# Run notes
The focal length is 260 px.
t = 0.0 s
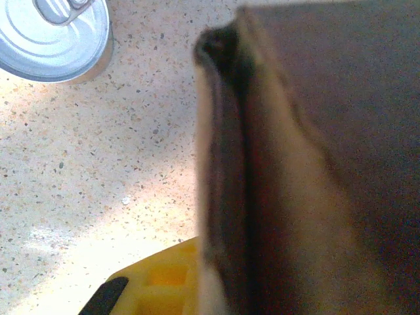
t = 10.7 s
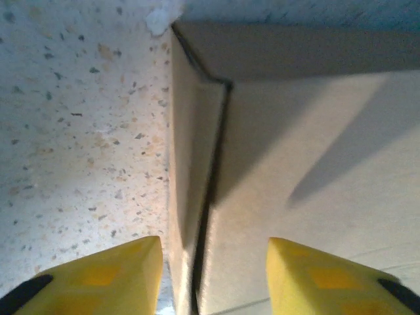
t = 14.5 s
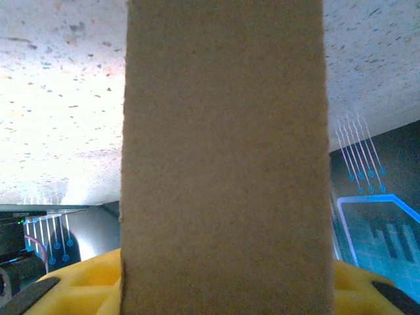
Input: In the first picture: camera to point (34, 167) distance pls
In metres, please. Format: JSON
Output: {"value_m": 0.212}
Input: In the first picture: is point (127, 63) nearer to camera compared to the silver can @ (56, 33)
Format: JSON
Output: {"value": false}
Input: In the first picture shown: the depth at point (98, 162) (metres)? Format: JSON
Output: {"value_m": 0.227}
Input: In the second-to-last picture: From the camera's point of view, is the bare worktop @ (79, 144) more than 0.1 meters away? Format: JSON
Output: {"value": false}
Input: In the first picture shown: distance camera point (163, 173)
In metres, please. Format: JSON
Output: {"value_m": 0.249}
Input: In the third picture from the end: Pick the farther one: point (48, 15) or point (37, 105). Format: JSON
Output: {"value": "point (37, 105)"}
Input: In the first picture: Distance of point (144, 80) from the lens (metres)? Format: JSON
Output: {"value_m": 0.225}
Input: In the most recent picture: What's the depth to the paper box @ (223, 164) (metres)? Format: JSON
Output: {"value_m": 0.053}
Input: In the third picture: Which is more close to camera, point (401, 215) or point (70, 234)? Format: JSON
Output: {"value": "point (401, 215)"}
